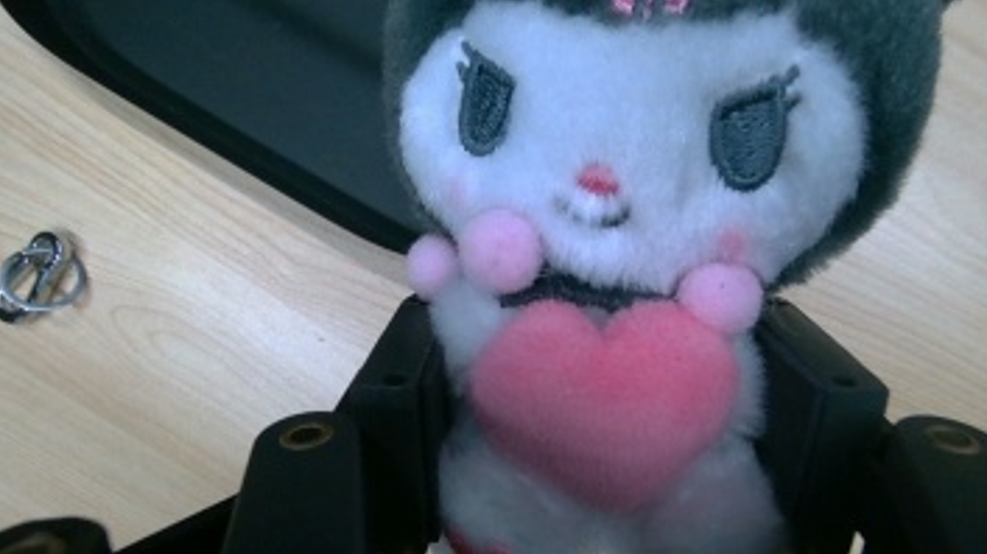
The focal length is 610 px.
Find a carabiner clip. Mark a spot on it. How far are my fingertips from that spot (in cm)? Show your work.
Where the fingertips would meet: at (589, 345), depth ≈ 11.2 cm
Carabiner clip: at (46, 261), depth ≈ 27.2 cm
Ahead = object depth - fingertip depth = 27.2 - 11.2 = 16.0 cm
Right of the fingertips ≈ -23.2 cm
Down from the fingertips ≈ -2.8 cm
Distance = √(ahead² + right² + down²) = √(16.0² + (-23.2)² + (-2.8)²) = 28.3 cm
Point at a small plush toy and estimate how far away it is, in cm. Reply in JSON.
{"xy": [610, 88], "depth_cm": 6.7}
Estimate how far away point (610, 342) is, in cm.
7.4
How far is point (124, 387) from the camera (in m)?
0.278
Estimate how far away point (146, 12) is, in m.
0.267
